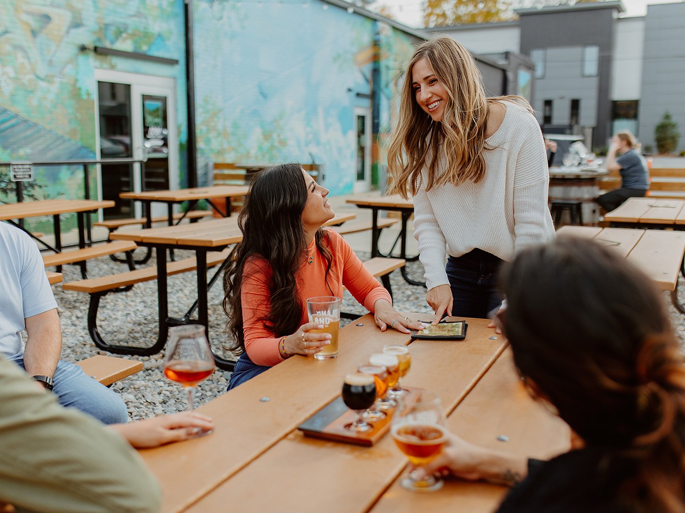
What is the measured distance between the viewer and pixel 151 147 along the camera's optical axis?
9.90 metres

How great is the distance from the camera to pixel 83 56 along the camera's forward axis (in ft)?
28.2

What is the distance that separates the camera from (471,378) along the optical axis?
1.82 meters

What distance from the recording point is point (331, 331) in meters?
1.96

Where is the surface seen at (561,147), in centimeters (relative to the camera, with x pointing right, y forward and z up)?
(453, 1399, 226)

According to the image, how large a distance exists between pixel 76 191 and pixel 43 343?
693 centimetres

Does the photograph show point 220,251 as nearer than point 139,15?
Yes

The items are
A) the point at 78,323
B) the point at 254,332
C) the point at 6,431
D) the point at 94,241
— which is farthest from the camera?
the point at 94,241

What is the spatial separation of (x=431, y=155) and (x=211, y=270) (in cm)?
490

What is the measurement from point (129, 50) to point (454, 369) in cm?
871

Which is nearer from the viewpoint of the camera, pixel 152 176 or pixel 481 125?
pixel 481 125

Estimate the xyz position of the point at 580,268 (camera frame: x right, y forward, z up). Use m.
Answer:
(0.31, 0.87, -0.02)

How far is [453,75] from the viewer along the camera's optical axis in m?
2.41

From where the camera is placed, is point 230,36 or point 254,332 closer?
point 254,332

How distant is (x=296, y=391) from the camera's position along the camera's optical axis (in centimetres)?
169

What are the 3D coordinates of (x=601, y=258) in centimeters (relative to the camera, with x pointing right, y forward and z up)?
(34, 88, 0)

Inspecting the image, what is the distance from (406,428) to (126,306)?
4.83 meters

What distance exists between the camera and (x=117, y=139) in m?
9.32

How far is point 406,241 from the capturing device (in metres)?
7.76

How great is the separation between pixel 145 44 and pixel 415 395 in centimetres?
945

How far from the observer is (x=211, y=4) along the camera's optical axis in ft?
35.2

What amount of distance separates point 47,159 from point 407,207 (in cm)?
462

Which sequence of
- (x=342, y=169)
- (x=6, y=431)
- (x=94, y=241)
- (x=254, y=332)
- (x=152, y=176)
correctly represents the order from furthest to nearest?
(x=342, y=169) → (x=152, y=176) → (x=94, y=241) → (x=254, y=332) → (x=6, y=431)
